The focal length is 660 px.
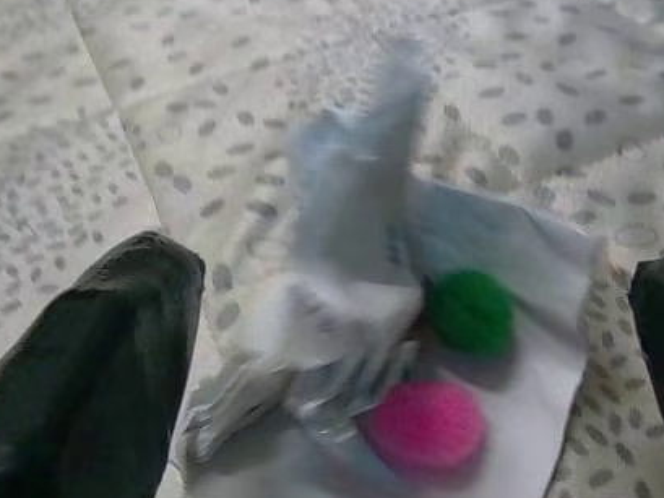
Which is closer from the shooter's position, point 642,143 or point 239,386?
point 239,386

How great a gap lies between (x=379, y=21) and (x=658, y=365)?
7.77 inches

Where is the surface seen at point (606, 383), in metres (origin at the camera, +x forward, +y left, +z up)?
(0.135, -0.057, -0.028)

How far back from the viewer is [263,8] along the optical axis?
276mm

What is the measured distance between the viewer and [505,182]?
0.18 m

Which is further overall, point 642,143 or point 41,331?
point 642,143

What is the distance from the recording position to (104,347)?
0.07 metres

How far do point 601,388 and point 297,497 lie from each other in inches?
2.58

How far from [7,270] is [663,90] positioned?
0.20 metres

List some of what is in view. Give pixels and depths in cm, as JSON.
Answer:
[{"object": "green pom-pom", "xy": [471, 310], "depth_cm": 13.5}, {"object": "crumpled wrapper", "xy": [336, 330], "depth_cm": 12.7}, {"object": "pink pom-pom", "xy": [424, 424], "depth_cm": 12.3}]

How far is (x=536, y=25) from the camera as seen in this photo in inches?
9.70

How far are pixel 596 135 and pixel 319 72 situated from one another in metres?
0.10

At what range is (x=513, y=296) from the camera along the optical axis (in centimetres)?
14.7

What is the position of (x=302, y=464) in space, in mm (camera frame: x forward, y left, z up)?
(124, 5, -40)

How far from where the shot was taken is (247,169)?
0.20 m

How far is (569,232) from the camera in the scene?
152 millimetres

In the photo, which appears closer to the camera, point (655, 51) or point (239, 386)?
point (239, 386)

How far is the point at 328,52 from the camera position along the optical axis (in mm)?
244
